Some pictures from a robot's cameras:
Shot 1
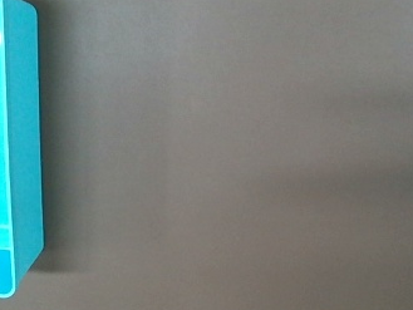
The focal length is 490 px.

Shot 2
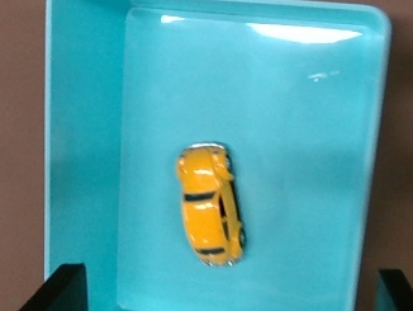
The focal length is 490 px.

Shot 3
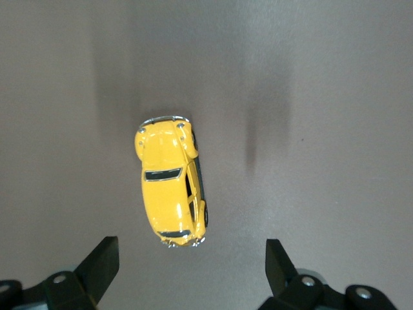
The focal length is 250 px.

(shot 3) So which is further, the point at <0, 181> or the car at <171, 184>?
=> point at <0, 181>
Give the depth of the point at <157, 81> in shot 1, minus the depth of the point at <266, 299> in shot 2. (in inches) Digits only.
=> 3.9
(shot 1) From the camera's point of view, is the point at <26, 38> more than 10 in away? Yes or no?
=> yes
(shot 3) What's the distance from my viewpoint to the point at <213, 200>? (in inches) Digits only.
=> 8.8
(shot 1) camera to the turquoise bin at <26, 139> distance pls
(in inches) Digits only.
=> 21.1
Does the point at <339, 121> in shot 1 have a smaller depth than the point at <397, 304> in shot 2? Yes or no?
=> no
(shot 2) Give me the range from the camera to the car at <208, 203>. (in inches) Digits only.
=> 16.9
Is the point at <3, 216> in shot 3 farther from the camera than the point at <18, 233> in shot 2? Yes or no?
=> no
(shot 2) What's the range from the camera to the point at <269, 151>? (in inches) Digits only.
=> 17.2
